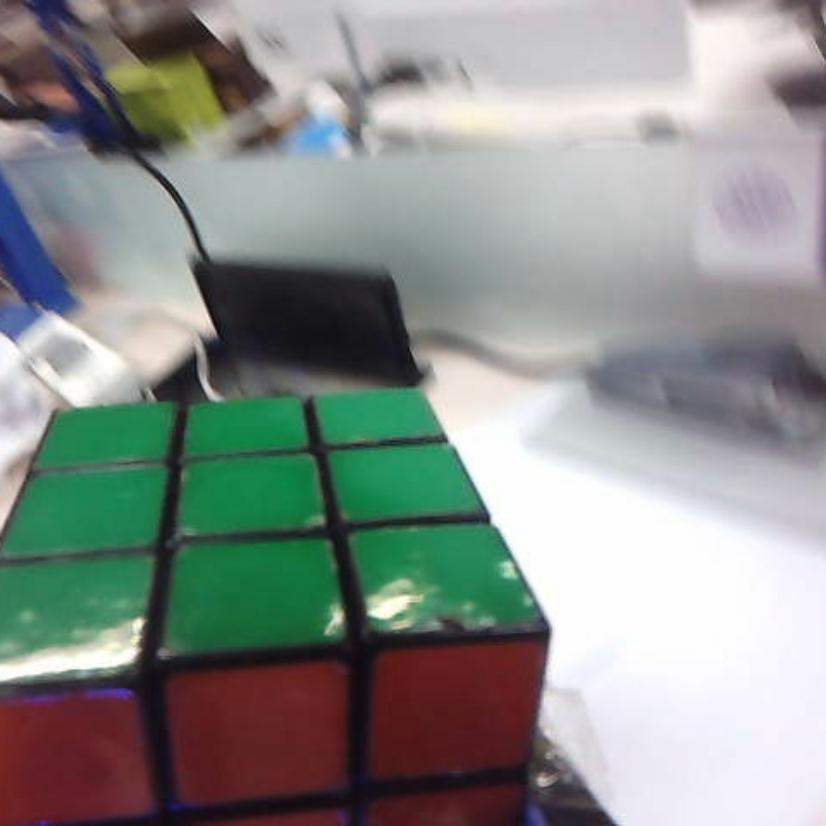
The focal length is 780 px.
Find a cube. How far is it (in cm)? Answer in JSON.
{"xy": [458, 628], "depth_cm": 7.7}
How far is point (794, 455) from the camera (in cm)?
41.7
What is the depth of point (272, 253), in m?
0.669
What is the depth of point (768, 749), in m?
0.316
